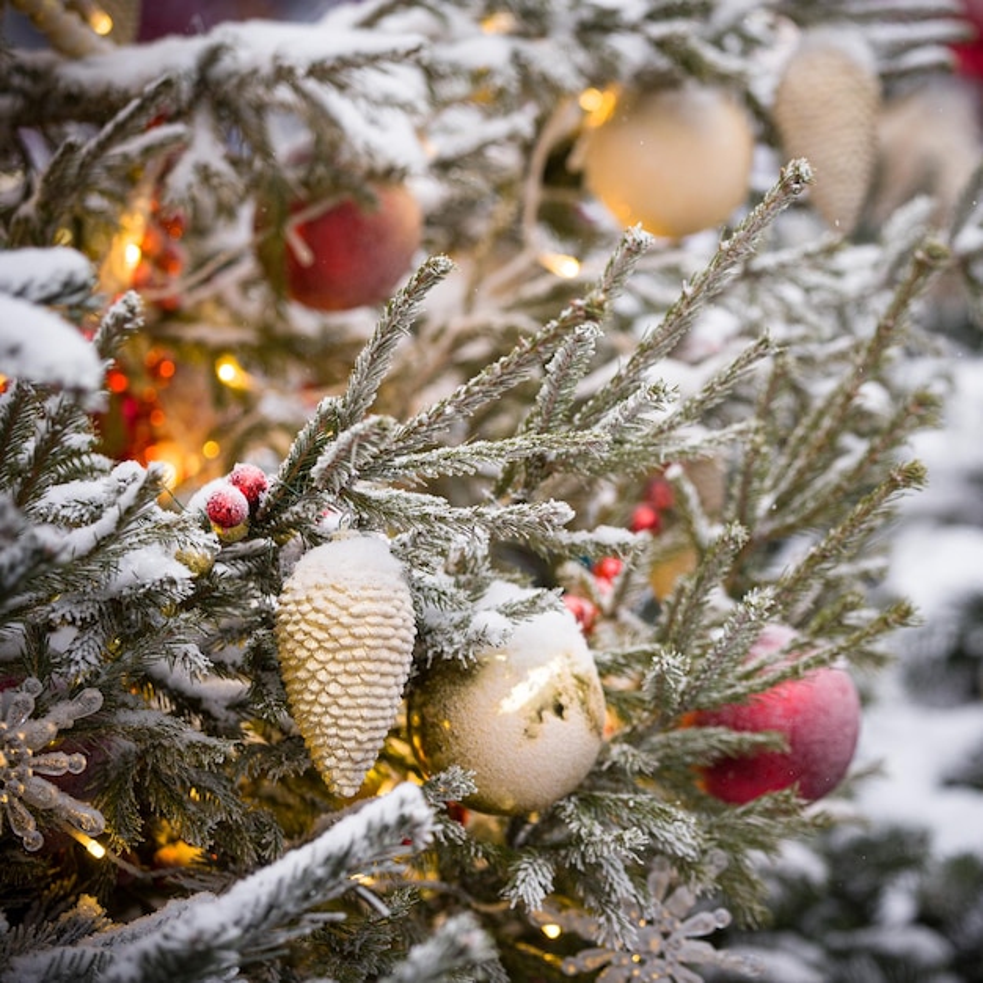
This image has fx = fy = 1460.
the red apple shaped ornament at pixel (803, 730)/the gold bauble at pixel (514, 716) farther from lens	red apple shaped ornament
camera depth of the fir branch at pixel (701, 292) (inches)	26
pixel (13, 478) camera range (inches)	24
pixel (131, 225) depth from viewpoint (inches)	42
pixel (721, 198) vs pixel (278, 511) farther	pixel (721, 198)
